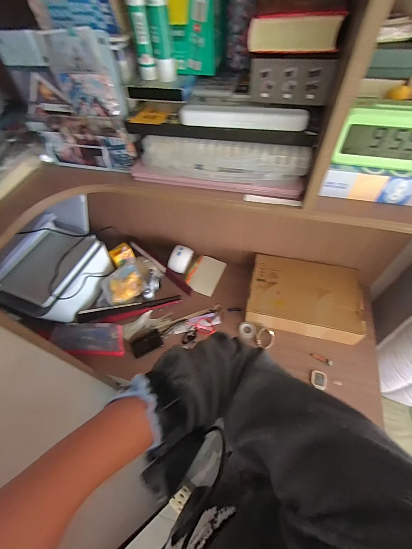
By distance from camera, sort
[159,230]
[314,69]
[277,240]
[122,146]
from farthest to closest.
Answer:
[159,230] → [277,240] → [122,146] → [314,69]

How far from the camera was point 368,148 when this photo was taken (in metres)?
0.349

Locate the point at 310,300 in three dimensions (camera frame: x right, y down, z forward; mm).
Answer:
(315, 80, 746)

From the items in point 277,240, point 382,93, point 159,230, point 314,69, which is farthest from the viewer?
point 159,230

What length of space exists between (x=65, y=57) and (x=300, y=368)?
2.834ft

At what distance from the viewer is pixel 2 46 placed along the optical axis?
40.4 centimetres

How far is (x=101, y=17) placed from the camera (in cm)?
36.8

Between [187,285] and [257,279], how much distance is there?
23.6 cm

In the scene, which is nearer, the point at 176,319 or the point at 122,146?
the point at 122,146

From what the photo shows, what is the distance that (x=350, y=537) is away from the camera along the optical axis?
0.133 meters

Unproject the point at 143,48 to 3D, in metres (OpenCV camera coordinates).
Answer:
(-0.093, -0.338, 0.372)

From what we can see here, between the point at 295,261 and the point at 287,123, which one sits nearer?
the point at 287,123

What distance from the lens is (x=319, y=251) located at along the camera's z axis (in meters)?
0.759

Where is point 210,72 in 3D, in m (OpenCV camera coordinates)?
(0.008, -0.322, 0.395)

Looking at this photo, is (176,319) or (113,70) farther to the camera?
(176,319)

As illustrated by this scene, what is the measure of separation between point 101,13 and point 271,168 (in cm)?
33.8

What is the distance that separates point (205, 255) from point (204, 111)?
0.584 metres

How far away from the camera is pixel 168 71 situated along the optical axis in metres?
0.388

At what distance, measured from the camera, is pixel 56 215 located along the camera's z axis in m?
0.835

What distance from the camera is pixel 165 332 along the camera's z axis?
773mm

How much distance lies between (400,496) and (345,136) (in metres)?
0.386

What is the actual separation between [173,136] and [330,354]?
2.198 feet

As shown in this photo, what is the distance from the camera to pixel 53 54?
0.391m
